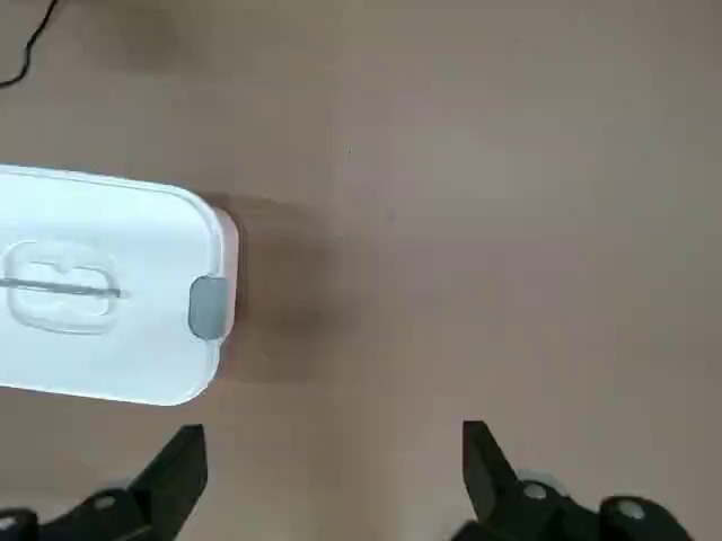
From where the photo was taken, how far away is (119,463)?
635 millimetres

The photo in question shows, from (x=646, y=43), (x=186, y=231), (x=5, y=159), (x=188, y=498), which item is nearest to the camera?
(x=188, y=498)

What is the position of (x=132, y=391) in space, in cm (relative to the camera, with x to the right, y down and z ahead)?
(-24.9, 12.9, 46.9)

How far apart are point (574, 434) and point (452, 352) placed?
207 mm

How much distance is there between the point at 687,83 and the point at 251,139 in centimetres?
55.1

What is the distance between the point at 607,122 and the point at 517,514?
58.7cm

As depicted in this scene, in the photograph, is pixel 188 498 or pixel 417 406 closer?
pixel 188 498

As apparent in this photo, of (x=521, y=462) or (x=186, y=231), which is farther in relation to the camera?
(x=521, y=462)

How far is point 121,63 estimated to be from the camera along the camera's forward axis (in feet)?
1.843

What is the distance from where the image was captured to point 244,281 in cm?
59.3

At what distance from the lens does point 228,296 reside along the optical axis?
46.5cm

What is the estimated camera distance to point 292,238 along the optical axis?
0.583 m

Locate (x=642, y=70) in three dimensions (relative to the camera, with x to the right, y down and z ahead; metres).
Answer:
(0.347, -0.251, 0.536)

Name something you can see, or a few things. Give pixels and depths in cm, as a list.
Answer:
- lid (96,289): 45.6 cm

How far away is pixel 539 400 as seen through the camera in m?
0.597

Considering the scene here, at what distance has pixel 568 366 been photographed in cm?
58.9

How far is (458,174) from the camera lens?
1.846 feet

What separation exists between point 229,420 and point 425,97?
1.691 ft
